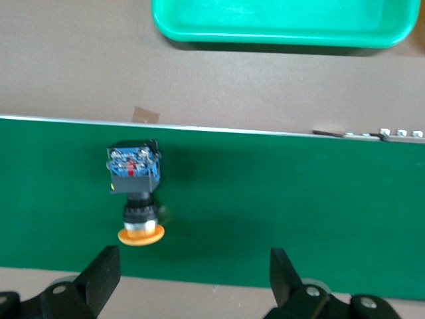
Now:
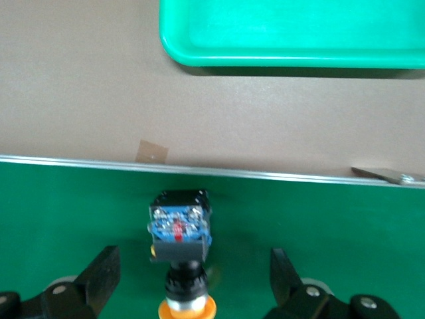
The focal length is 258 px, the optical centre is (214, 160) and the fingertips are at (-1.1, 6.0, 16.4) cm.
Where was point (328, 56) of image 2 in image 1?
[294, 35]
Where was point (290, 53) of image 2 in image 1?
[263, 31]
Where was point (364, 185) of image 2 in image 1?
[313, 137]
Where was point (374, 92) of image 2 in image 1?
[332, 66]
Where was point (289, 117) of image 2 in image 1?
[262, 88]
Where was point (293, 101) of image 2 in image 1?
[266, 73]
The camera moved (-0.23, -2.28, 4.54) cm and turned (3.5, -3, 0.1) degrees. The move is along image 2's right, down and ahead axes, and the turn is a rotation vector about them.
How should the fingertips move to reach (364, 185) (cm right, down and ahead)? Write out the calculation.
Same point in image 1: (313, 137)
Lens distortion: small
With the camera's turn undone = (313, 137) rotated by (-3.5, 3, -0.1) degrees = (328, 152)
Disparity in x = 328 - 364 = -36 px
Pixels from centre = 328 - 214 = 114 px
Depth = (focal length × move right - pixels from centre × move ahead) / disparity = (258 × (-0.23) - 114 × 4.54) / (-36) = (-59.34 - 517.56) / (-36) = -576.9 / (-36) = 16.0 cm
Right of the camera = (x - centre x) × depth / focal length = (364 - 214) × 16.0 / 258 = 9.3 cm
Down from the camera = (y - centre y) × depth / focal length = (185 - 160) × 16.0 / 258 = 1.6 cm
Offset = (right, down, depth) - fingertips = (9.3, 1.6, 16.0) - (-1.1, 6.0, 16.4) = (10.4, -4.4, -0.4) cm
Between the fingers? no
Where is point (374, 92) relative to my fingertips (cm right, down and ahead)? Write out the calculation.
Same point in image 1: (332, 66)
Lens distortion: small
With the camera's turn undone = (332, 66) rotated by (-3.5, 3, -0.1) degrees = (346, 81)
Disparity in x = 346 - 374 = -28 px
Pixels from centre = 346 - 214 = 132 px
Depth = (focal length × move right - pixels from centre × move ahead) / disparity = (258 × (-0.23) - 132 × 4.54) / (-28) = (-59.34 - 599.28) / (-28) = -658.62 / (-28) = 23.5 cm
Right of the camera ≈ 14.8 cm
Down from the camera ≈ -6.3 cm
Offset = (right, down, depth) - fingertips = (14.8, -6.3, 23.5) - (-1.1, 6.0, 16.4) = (15.9, -12.3, 7.1) cm
Between the fingers? no
